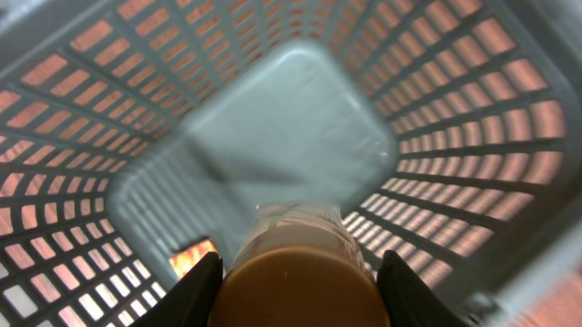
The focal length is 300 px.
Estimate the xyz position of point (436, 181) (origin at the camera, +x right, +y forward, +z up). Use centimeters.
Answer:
(14.9, 30.3, -1.9)

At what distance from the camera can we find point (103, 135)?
0.29m

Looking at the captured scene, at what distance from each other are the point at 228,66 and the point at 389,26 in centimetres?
17.9

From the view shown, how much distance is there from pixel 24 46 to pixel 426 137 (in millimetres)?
357

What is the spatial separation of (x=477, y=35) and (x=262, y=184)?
282 mm

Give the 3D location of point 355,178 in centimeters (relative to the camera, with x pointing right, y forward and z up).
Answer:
(8.8, 41.0, -2.0)

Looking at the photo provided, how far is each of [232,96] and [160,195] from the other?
15.9 cm

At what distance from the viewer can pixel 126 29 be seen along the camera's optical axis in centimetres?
20.8

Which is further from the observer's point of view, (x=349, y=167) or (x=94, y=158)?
(x=349, y=167)

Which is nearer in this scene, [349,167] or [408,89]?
[408,89]

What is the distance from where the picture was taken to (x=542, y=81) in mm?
198

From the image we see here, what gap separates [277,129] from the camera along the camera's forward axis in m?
0.40

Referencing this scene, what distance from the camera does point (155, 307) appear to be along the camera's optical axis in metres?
0.06

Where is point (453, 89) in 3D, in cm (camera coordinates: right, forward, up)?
(14.7, 26.8, 6.7)

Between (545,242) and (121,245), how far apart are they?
399 mm

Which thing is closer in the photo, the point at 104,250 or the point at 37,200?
the point at 37,200

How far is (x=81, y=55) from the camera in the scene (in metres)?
0.20

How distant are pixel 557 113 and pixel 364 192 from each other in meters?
0.23

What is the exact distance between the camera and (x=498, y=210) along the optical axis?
213mm

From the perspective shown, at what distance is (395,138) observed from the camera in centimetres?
40.0

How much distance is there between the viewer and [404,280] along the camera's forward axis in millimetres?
75

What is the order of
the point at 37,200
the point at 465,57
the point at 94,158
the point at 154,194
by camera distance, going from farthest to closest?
the point at 154,194, the point at 94,158, the point at 37,200, the point at 465,57

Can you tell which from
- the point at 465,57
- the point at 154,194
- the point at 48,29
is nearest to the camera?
the point at 48,29
